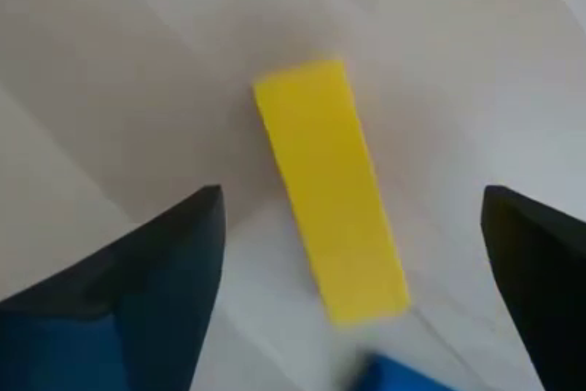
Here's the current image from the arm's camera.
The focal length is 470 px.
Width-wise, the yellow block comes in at 2.3 centimeters.
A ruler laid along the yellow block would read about 7.2 centimeters.
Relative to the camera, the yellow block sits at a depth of 12.3 centimeters.
